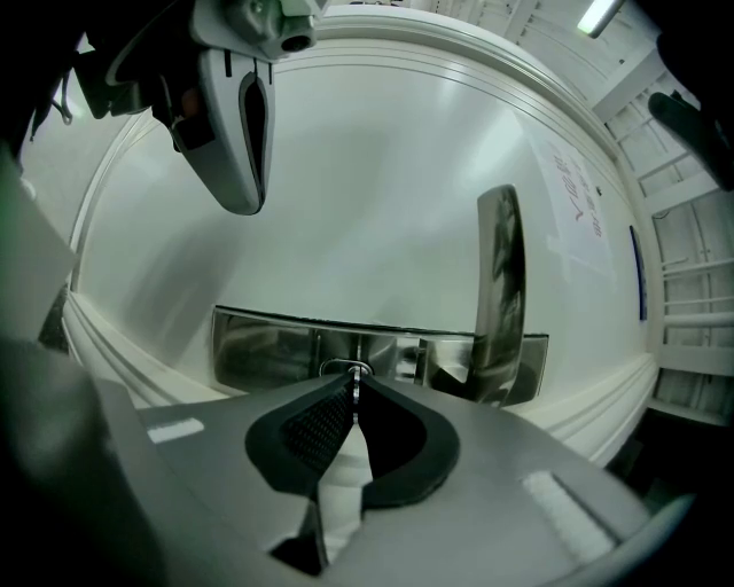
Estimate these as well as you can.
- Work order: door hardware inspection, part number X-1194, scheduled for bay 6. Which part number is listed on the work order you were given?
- X-1194
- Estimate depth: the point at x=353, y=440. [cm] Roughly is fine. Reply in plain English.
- Its depth is about 12 cm.
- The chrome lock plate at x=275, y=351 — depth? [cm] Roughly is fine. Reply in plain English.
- Somewhere near 13 cm.
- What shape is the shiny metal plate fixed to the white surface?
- It is a long, narrow rectangle.
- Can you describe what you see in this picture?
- A gripper with black-padded fingers is held up to a shiny metal handle and plate on a white door, with another grey gripper at the upper left.
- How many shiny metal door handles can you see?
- One
